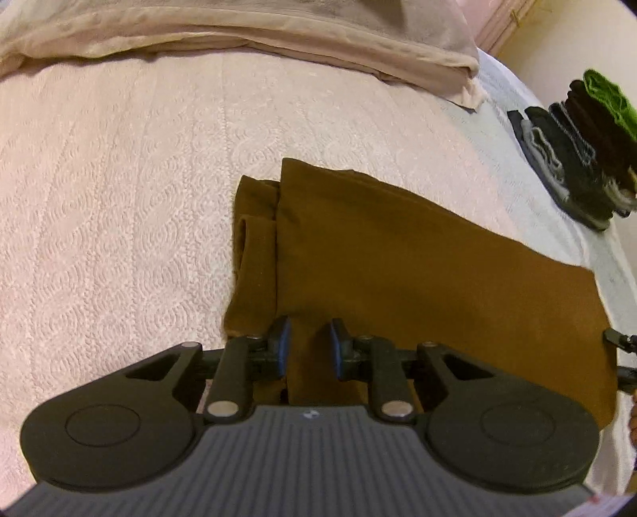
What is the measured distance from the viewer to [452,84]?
381 millimetres

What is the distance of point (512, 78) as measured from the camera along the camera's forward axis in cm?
75.8

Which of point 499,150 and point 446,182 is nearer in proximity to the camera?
point 446,182

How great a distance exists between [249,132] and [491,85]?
29.71 inches

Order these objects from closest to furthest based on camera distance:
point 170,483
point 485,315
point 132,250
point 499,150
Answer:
point 170,483 → point 132,250 → point 485,315 → point 499,150

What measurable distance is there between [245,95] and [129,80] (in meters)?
0.129

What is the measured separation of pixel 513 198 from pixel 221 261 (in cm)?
37.7

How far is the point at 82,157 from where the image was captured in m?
0.161

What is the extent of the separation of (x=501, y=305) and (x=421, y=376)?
0.145 meters

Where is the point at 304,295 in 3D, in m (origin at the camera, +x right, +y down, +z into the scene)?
(-0.006, 0.023, 0.152)

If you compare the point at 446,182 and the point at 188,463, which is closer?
the point at 188,463

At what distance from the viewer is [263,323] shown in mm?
146

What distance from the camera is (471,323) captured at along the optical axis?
172 millimetres

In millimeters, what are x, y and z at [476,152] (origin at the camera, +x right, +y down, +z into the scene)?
(229, -142, 350)

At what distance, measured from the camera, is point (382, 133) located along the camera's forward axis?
0.282 m

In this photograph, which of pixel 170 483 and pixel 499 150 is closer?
pixel 170 483

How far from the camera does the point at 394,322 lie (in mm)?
159

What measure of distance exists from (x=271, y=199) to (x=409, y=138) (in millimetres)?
206

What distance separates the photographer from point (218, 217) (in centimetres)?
17.8

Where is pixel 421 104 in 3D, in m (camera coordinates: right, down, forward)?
(0.152, -0.213, 0.361)

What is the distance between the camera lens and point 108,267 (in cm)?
13.9

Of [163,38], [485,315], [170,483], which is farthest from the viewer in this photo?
[163,38]

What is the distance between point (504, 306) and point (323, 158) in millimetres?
186
